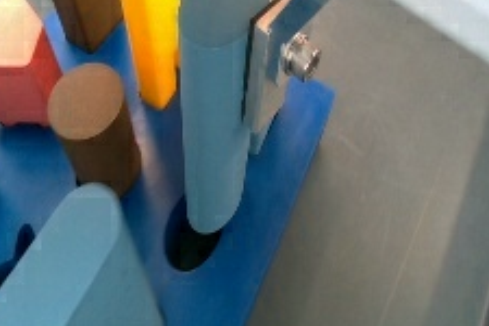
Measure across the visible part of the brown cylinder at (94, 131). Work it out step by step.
Physical size ≈ 3.5 cm
Endpoints: (61, 140), (129, 123)
Size in pixels = √((129 - 61)² + (140 - 123)²) = 70 px
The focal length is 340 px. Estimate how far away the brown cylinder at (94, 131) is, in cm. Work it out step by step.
Distance = focal length × physical size / size in pixels = 340 × 3.5 / 70 = 17.0 cm
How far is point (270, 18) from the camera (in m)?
0.112
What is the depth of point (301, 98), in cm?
24.4
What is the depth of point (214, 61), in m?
0.115
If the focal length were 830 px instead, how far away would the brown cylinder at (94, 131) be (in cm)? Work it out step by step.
Distance = focal length × physical size / size in pixels = 830 × 3.5 / 70 = 41.5 cm
